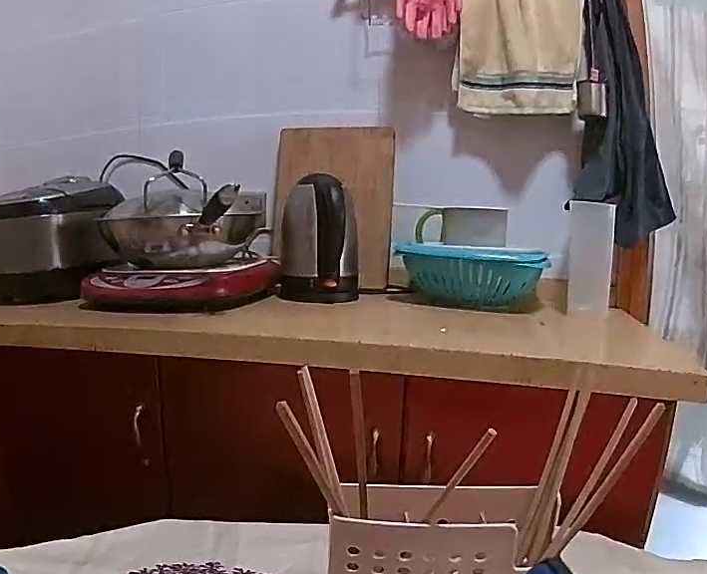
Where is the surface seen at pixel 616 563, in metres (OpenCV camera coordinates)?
(0.306, 0.292, 0.593)

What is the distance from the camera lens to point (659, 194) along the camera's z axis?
1165mm

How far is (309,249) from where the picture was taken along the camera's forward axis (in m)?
1.096

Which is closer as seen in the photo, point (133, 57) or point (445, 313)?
point (445, 313)

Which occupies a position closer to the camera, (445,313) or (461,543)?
(461,543)

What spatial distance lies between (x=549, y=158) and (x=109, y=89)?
1.067 m

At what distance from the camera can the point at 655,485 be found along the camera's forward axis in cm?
74.7

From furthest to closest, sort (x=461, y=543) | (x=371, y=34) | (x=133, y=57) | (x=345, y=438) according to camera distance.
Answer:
1. (x=133, y=57)
2. (x=371, y=34)
3. (x=345, y=438)
4. (x=461, y=543)

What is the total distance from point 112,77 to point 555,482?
142.3 centimetres

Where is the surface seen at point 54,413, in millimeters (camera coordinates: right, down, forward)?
(-492, 198, 912)

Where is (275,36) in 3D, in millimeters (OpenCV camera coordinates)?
(-162, -592, 1347)

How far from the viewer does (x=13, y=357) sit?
0.916 metres

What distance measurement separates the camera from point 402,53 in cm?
130.0

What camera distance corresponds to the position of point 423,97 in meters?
1.304

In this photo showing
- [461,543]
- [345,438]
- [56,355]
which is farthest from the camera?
[56,355]

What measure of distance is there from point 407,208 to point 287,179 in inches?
10.63

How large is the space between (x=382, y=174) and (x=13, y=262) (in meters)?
0.773

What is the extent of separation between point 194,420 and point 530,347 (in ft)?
1.608

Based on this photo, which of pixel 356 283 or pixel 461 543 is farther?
pixel 356 283

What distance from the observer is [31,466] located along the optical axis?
3.075ft

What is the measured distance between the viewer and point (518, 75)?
116.7cm

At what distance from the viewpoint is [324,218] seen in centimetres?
107.5

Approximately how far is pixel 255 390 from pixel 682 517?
135.4 centimetres
